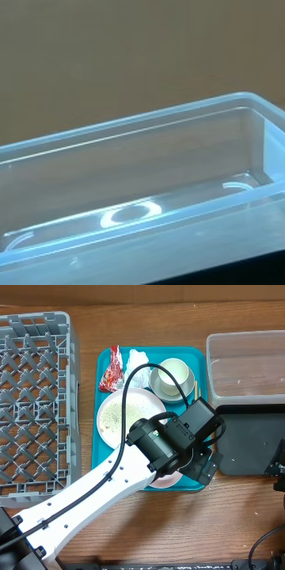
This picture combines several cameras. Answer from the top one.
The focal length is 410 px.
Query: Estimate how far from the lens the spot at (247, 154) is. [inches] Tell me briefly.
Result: The spot at (247, 154) has a depth from the camera of 18.2in.
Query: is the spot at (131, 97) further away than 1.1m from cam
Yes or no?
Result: no
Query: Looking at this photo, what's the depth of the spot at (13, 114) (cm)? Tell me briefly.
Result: Along the camera's viewing axis, the spot at (13, 114) is 60.1cm out.
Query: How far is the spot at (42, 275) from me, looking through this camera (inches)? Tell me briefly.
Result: The spot at (42, 275) lies at roughly 11.2in from the camera.
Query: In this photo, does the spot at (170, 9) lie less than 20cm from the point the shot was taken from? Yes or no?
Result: no
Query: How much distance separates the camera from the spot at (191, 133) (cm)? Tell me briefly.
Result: The distance between the lens and the spot at (191, 133) is 44.4cm.
